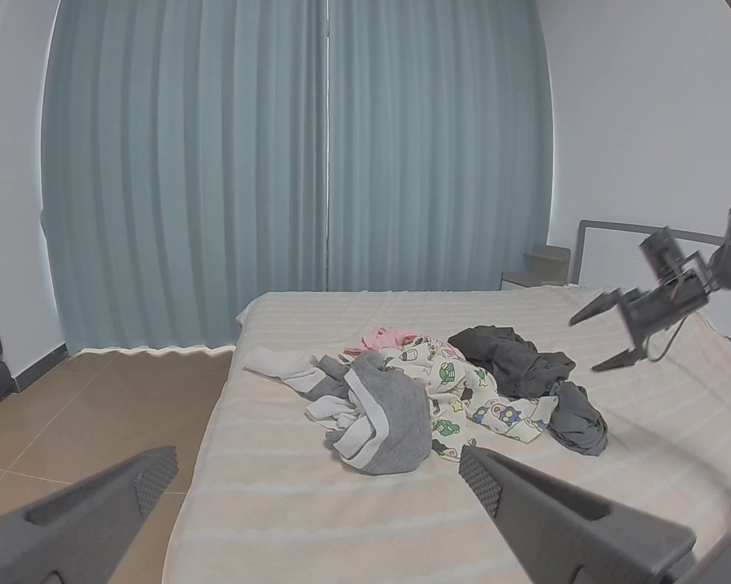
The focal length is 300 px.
The distance between the camera and pixel column 504, row 132 comes out to 1.86 m.
When pixel column 441, row 93 and pixel column 157, row 46 are compared by distance to the camera, the closer is pixel column 157, row 46.
The camera sees pixel column 98, row 108 at a depth of 1.09 m.
As far as I can tell, pixel column 305, row 246 is 1.62 m from the camera.
In camera coordinates, pixel column 263, row 68 has a depth of 1.34 m.
